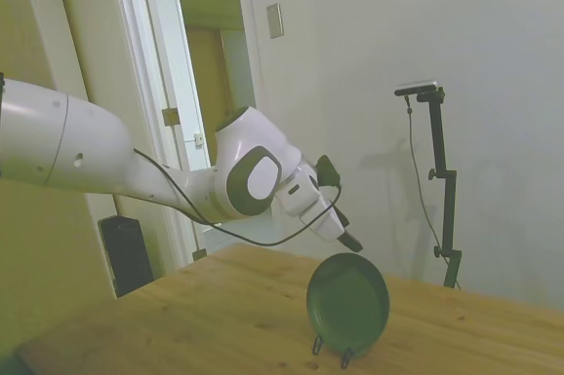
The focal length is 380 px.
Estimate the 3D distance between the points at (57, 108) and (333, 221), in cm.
41.2
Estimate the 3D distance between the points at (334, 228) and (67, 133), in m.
0.404
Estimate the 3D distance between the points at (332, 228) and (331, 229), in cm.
0.2
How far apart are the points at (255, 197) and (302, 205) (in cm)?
8.9
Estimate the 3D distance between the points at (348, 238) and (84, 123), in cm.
47.0
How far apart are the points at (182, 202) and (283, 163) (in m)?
0.177
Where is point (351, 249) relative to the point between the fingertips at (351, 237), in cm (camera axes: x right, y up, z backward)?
-0.7, -2.0, 4.8
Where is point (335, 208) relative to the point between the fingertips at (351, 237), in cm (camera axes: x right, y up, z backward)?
-3.3, 5.8, -0.7
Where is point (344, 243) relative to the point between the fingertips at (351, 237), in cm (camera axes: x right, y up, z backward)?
-2.3, -0.7, 6.4
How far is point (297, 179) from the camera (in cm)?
64.4
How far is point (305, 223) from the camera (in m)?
0.632
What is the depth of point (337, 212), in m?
0.796
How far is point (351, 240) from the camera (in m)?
0.718
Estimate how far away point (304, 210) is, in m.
0.635
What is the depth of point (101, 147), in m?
0.430
